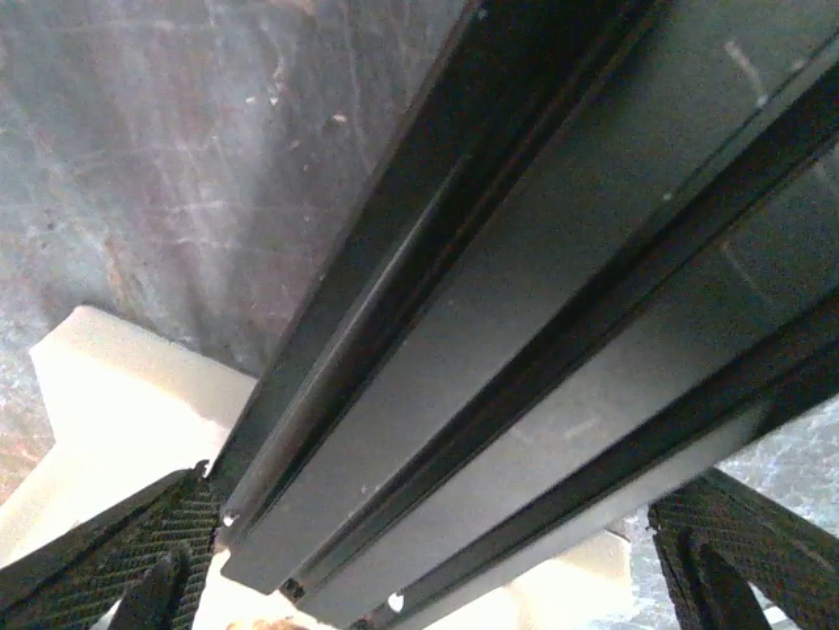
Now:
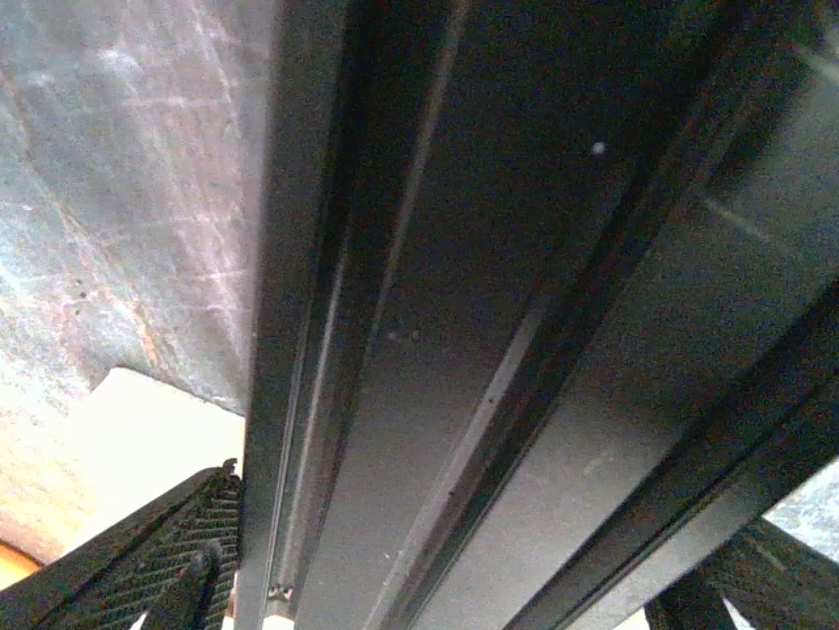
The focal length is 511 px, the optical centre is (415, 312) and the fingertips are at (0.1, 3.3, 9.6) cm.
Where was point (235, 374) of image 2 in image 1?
[201, 311]
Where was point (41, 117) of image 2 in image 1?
[19, 34]
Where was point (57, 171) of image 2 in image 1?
[32, 91]
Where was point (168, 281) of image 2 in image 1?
[141, 212]
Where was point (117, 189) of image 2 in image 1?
[95, 113]
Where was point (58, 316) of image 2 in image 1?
[22, 250]
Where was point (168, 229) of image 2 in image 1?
[144, 156]
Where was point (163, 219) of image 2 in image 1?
[140, 146]
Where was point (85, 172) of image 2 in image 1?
[63, 94]
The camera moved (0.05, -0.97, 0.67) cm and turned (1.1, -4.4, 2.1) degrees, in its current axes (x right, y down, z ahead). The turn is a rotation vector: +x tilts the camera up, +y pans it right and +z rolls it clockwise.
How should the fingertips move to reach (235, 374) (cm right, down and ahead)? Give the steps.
Same point in image 1: (201, 311)
Lens distortion: small
With the camera's turn undone = (201, 311) rotated by (-1.1, 4.4, -2.1) degrees = (246, 328)
Disparity in y = 328 − 374 = -46 px
Pixels from centre = 328 − 312 = 16 px
Depth = (focal length × move down − pixels from centre × move ahead) / disparity = (511 × (-0.97) − 16 × 0.67) / (-46) = (-495.67 − 10.72) / (-46) = -506.39 / (-46) = 11.0 cm
Right of the camera = (x − centre x) × depth / focal length = (235 − 415) × 11.0 / 511 = -3.9 cm
Down from the camera = (y − centre y) × depth / focal length = (374 − 312) × 11.0 / 511 = 1.3 cm
From the fingertips = (right, down, depth) − fingertips = (-3.9, 1.3, 11.0) − (0.1, 3.3, 9.6) = (-4.0, -2.0, 1.4) cm
If I closed now, would that point be between the fingertips? no
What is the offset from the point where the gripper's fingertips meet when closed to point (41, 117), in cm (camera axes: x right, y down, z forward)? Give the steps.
Same point in image 1: (19, 34)
Lens distortion: small
With the camera's turn undone = (19, 34) rotated by (-1.1, 4.4, -2.1) degrees = (73, 74)
Disparity in y = 74 − 117 = -43 px
Pixels from centre = 74 − 312 = -238 px
Depth = (focal length × move down − pixels from centre × move ahead) / disparity = (511 × (-0.97) − (-238) × 0.67) / (-43) = (-495.67 − (-159.46)) / (-43) = -336.21 / (-43) = 7.8 cm
Right of the camera = (x − centre x) × depth / focal length = (41 − 415) × 7.8 / 511 = -5.7 cm
Down from the camera = (y − centre y) × depth / focal length = (117 − 312) × 7.8 / 511 = -3.0 cm
From the fingertips = (right, down, depth) − fingertips = (-5.7, -3.0, 7.8) − (0.1, 3.3, 9.6) = (-5.8, -6.3, -1.8) cm
If I closed now, would that point be between the fingertips? no
